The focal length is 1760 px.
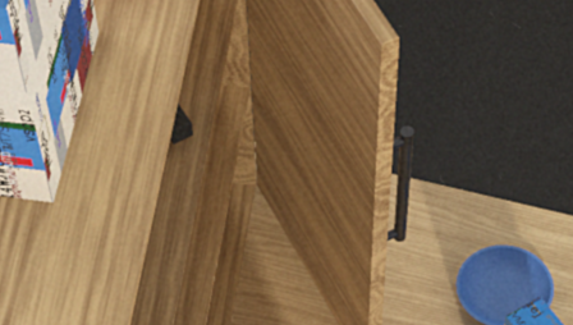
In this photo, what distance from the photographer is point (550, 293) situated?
1688mm

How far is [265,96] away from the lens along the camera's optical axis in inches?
63.37

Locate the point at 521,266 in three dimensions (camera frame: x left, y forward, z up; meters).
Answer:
(-0.228, 1.718, -0.102)

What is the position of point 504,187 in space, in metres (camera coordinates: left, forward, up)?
(-0.326, 2.644, -0.038)

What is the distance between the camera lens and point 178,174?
54.61 inches

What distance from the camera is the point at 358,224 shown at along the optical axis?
148.5 cm

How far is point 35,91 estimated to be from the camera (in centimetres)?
109.1

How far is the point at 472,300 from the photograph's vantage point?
5.577ft

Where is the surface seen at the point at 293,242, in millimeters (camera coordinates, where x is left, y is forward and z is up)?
(-7, 1732, -79)

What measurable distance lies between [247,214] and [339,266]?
0.186m

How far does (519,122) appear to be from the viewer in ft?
8.893

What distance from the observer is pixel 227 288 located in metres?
1.712

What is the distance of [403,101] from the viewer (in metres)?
2.736
